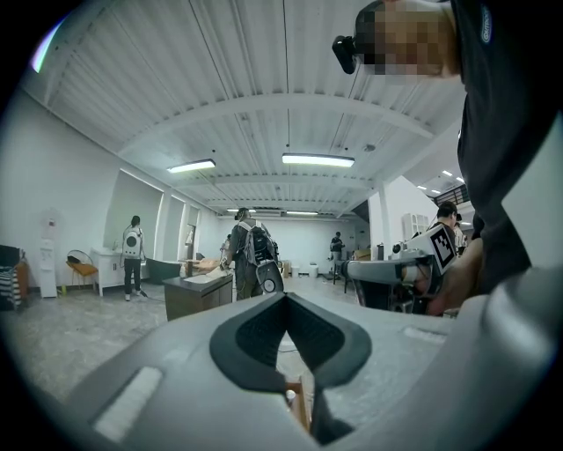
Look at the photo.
[INFO] depth at pixel column 339, row 152: 214 cm
[INFO] spatial distance pixel column 244, row 188 to pixel column 167, row 207: 245 cm
[INFO] pixel column 240, row 182 camera range: 311 cm
[INFO] depth reading for pixel column 261, row 197: 464 cm
[INFO] camera depth of pixel column 244, row 188: 392 cm
